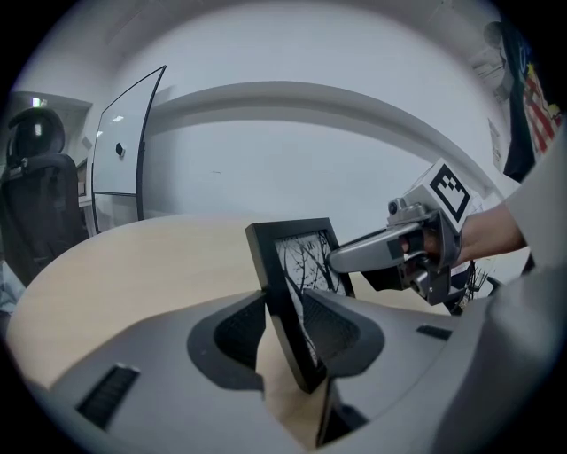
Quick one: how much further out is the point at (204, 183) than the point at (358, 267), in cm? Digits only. 63.3
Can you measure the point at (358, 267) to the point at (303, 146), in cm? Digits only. 69.5
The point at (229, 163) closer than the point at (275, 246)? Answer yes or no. no
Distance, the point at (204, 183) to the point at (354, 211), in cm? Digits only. 92.7
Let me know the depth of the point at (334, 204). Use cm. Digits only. 69.8
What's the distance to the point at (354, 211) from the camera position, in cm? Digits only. 69.2
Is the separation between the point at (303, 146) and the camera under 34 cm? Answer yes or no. no
